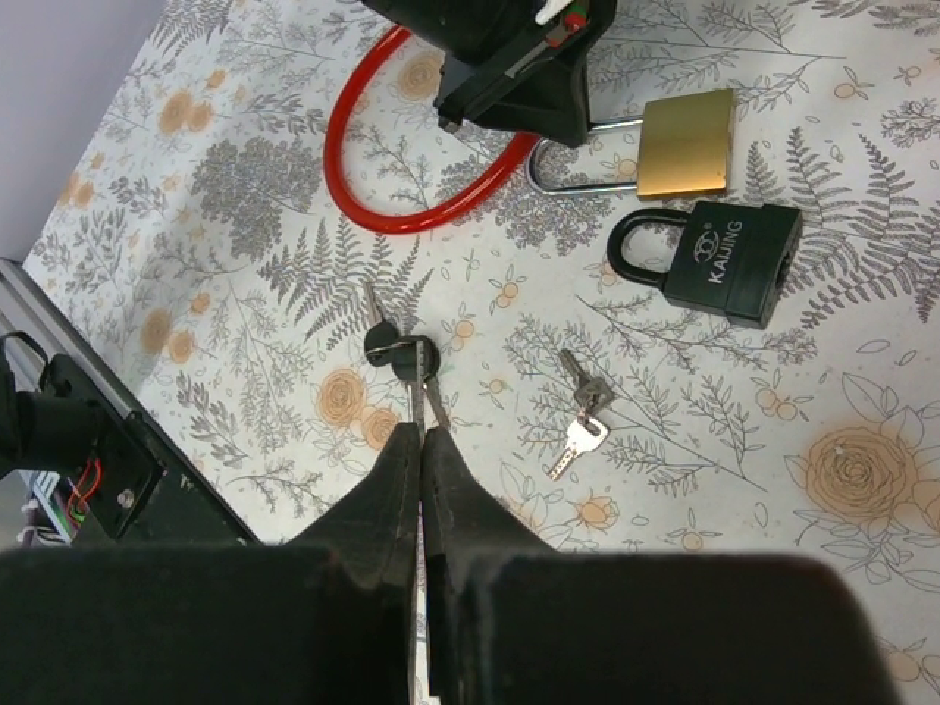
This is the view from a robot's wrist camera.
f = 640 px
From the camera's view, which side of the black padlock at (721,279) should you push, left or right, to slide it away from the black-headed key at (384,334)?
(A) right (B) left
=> (B) left
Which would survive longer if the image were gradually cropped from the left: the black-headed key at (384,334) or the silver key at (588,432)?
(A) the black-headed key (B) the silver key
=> (B) the silver key
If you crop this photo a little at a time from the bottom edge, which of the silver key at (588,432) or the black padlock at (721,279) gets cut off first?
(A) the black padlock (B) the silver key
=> (B) the silver key
